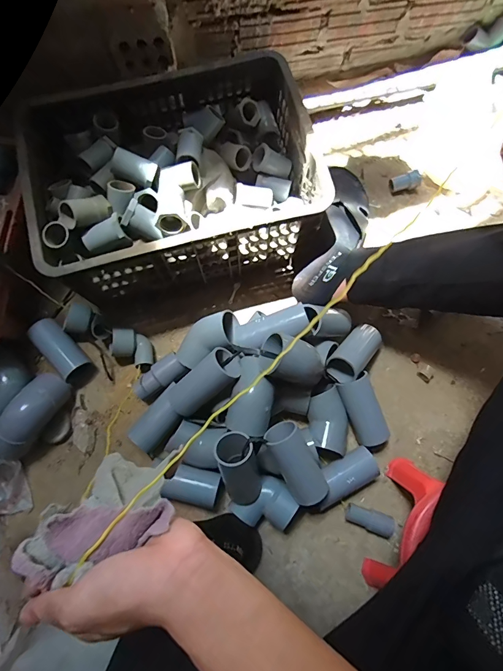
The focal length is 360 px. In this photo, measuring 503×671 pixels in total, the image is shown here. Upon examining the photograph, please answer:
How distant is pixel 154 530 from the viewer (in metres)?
0.26

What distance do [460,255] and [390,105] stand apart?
534mm

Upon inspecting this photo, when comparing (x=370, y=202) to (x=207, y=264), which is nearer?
(x=207, y=264)

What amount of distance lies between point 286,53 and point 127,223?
58.5 cm

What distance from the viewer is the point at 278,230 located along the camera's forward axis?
0.59 m

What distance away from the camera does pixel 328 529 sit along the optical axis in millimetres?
618

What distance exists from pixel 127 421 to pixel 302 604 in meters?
0.43

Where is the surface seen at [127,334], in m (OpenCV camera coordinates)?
(-0.227, -0.002, 0.661)

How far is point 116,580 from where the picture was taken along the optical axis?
0.756 feet

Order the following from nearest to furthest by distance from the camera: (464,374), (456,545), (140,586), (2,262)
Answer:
(140,586) → (456,545) → (2,262) → (464,374)

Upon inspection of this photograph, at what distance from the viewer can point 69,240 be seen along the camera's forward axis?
0.56 m

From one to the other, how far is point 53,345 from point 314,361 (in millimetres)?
470

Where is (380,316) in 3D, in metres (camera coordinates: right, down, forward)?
(0.254, -0.038, 0.712)

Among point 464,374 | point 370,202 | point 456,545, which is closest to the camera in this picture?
point 456,545

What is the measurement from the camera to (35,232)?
1.757 feet

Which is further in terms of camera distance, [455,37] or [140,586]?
[455,37]

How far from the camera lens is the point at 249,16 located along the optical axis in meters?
0.71

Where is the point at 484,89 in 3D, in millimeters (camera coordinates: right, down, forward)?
(526, -556, 818)

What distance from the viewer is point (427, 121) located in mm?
812

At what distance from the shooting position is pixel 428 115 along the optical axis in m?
0.81

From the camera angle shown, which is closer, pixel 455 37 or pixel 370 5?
pixel 370 5

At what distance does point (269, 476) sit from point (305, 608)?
22.1cm

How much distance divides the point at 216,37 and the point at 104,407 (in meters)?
0.77
